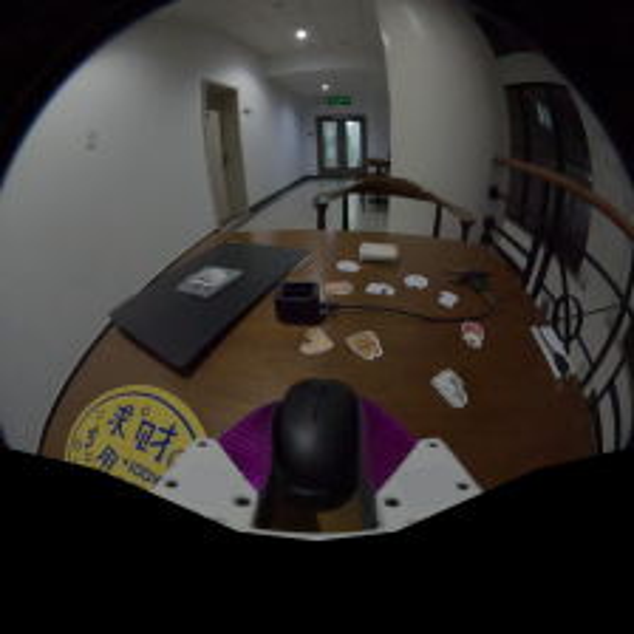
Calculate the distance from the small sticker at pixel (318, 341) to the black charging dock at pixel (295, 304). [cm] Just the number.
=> 4.9
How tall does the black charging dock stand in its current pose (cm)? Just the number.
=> 3.3
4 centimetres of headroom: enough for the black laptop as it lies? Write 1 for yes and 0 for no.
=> 1
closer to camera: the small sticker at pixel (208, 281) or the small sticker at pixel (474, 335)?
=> small sticker at pixel (474, 335)
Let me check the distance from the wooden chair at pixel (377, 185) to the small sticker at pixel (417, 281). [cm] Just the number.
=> 89.9
